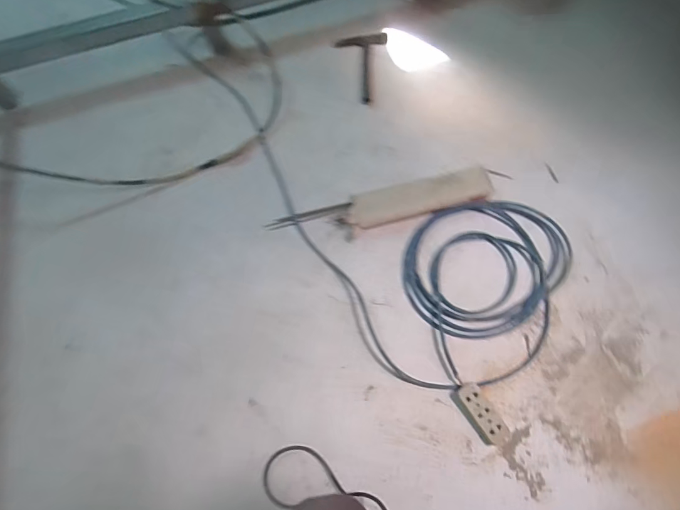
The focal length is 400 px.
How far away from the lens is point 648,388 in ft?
2.32

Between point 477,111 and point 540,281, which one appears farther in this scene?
point 477,111

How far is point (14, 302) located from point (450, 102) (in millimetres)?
1123

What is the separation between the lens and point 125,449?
33.38 inches

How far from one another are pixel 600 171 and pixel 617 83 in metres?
0.20

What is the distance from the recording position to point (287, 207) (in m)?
0.97

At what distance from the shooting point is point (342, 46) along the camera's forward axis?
1.15 m

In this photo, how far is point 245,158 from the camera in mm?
1051

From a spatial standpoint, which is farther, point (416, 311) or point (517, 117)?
point (517, 117)

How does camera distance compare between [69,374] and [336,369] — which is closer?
[336,369]

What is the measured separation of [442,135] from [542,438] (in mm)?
727

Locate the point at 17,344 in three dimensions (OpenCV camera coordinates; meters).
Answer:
(-0.677, 0.190, 0.930)

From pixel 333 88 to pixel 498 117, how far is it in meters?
0.43

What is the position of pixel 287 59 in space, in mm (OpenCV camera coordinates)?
(-134, -519, 1096)

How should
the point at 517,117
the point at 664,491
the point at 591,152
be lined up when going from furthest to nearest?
the point at 517,117
the point at 591,152
the point at 664,491

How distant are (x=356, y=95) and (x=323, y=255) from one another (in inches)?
17.89

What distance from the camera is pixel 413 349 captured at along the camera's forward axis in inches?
31.15

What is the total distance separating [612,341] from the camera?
75.4 centimetres

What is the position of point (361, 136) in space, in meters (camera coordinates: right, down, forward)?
(0.058, -0.307, 1.044)

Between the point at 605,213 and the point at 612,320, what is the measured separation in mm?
230

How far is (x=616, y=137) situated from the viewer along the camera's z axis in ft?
2.73

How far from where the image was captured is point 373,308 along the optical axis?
2.746 ft

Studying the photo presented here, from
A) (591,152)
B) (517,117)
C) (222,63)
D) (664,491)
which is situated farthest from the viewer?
(222,63)
